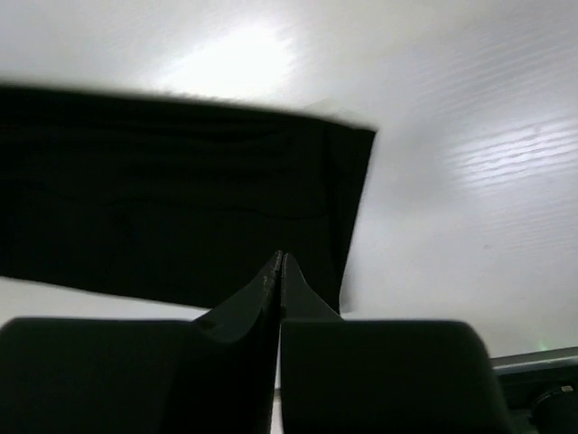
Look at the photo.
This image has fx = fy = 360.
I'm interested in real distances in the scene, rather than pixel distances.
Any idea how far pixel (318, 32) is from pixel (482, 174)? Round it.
approx 14 centimeters
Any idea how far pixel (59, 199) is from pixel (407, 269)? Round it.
approx 28 centimeters
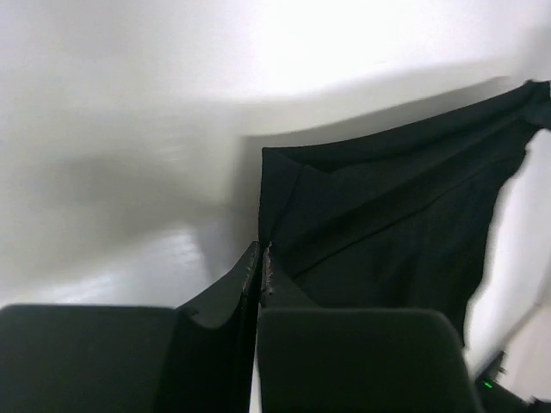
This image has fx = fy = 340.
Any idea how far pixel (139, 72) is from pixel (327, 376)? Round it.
approx 12 centimeters
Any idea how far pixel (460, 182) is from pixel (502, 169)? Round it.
approx 8 centimeters
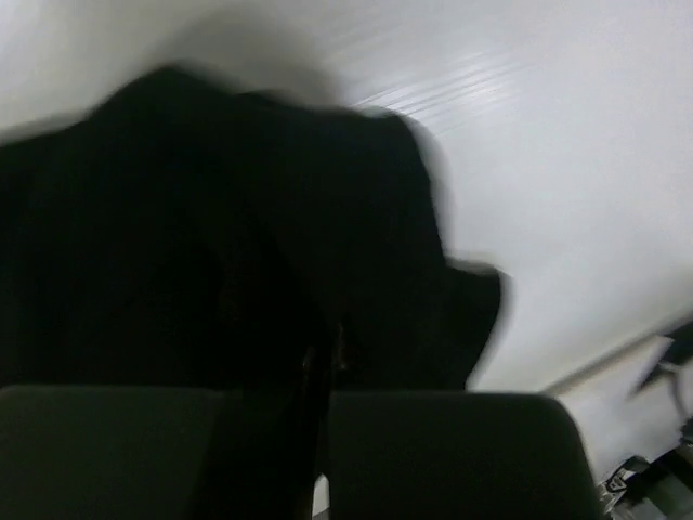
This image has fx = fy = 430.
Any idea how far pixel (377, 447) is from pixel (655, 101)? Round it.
approx 23 centimeters
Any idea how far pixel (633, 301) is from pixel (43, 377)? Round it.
approx 37 centimeters
